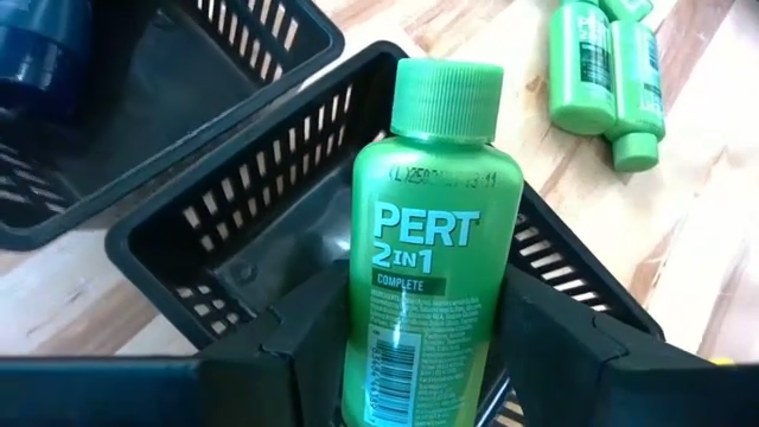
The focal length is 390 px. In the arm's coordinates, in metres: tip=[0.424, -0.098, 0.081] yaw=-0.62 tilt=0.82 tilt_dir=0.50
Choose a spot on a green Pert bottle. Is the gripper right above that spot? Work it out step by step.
Green Pert bottle: pixel (429, 248)
Going straight down, the gripper lands at: (417, 284)
Gap right in the image ≈ -0.012 m, after correcting for the viewing angle (in raw pixels, the point is right of the landing spot)
Gap up in the image ≈ 0.001 m
Image right, in the arm's axes = (cos(yaw), sin(yaw)) = (cos(-0.62), sin(-0.62)) = (0.814, -0.581)
Image up, in the arm's axes = (-sin(yaw), cos(yaw)) = (0.581, 0.814)
Move = gap right × image right + gap up × image up = -0.012 × (0.814, -0.581) + 0.001 × (0.581, 0.814) = (-0.009, 0.008) m
Goal = tip + move = (0.424, -0.098) + (-0.009, 0.008) = (0.415, -0.090) m
Distance to move = √((-0.009)² + 0.008²) = 0.012 m
Lined up (within 0.02 m)? 0.012 < 0.02, so yes
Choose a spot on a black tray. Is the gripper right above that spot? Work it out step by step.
Black tray: pixel (237, 225)
Going straight down, the gripper lands at: (417, 284)
Gap right in the image ≈ -0.048 m
Gap up in the image ≈ 0.027 m
Image right, in the arm's axes = (cos(yaw), sin(yaw)) = (cos(-0.62), sin(-0.62)) = (0.814, -0.581)
Image up, in the arm's axes = (-sin(yaw), cos(yaw)) = (0.581, 0.814)
Move = gap right × image right + gap up × image up = -0.048 × (0.814, -0.581) + 0.027 × (0.581, 0.814) = (-0.023, 0.050) m
Goal = tip + move = (0.424, -0.098) + (-0.023, 0.050) = (0.401, -0.048) m
Distance to move = √((-0.023)² + 0.050²) = 0.055 m
Lined up (within 0.02 m)? 0.055 ≥ 0.02, so no
